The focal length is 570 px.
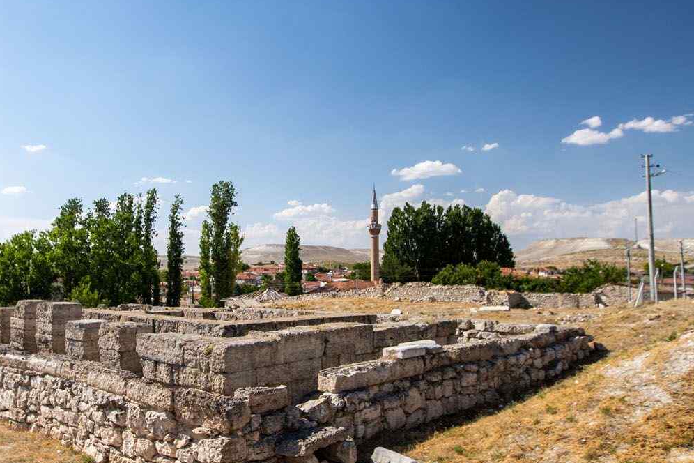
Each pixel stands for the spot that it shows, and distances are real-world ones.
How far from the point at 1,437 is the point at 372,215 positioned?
36227 mm

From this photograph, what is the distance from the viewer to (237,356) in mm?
8132

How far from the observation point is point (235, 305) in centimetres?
3600

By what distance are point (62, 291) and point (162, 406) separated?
30103 millimetres

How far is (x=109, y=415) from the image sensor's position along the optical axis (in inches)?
357

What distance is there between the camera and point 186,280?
76247 mm

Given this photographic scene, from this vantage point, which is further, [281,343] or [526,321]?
[526,321]

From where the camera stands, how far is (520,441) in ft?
31.4

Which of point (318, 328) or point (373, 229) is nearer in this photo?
point (318, 328)

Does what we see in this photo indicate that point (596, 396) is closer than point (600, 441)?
No

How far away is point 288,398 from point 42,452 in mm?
4918

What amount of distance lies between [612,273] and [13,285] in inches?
1768

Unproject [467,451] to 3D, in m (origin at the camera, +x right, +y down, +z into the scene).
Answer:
(1.70, 3.38, 9.32)

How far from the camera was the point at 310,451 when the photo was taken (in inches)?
317

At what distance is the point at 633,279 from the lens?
50.3 metres

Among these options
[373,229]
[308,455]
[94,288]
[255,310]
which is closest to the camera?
[308,455]

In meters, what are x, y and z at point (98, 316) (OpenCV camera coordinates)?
(-7.07, 2.49, 14.98)

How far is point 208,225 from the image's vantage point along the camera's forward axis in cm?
4100

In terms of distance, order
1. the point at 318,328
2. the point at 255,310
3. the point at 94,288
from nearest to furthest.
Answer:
1. the point at 318,328
2. the point at 255,310
3. the point at 94,288

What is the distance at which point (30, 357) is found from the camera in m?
11.9

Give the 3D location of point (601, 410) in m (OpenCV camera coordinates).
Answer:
(3.83, 2.85, 10.14)

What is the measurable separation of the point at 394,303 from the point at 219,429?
2107 centimetres

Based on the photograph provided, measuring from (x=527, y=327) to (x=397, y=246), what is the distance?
138ft
